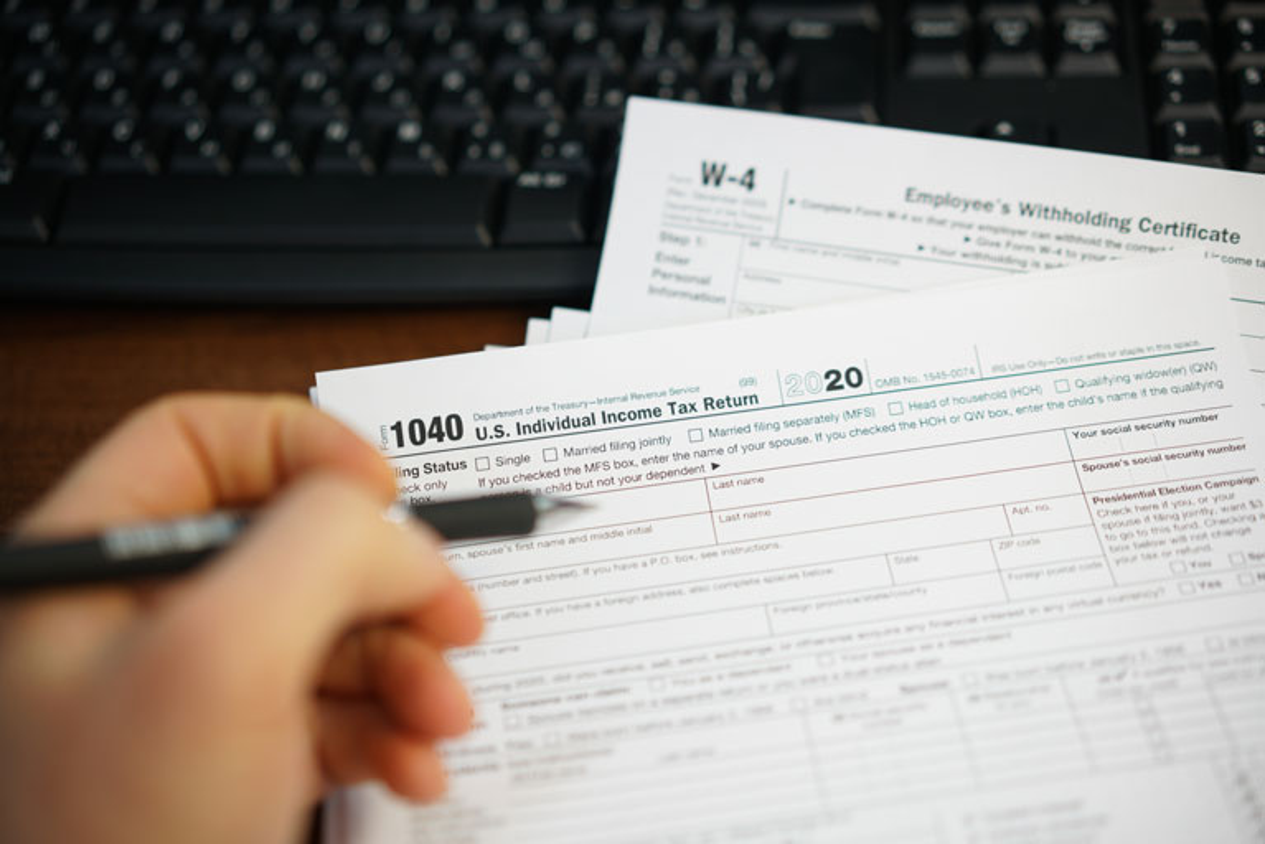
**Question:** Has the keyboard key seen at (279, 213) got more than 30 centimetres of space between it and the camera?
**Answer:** yes

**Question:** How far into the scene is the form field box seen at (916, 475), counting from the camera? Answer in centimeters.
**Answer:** 32

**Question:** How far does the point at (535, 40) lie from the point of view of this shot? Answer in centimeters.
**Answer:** 38

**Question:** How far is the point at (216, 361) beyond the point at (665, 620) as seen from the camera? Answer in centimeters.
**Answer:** 5

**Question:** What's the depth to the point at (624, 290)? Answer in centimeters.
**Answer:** 35

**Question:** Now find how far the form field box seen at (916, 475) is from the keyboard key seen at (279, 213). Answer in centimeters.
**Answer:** 17

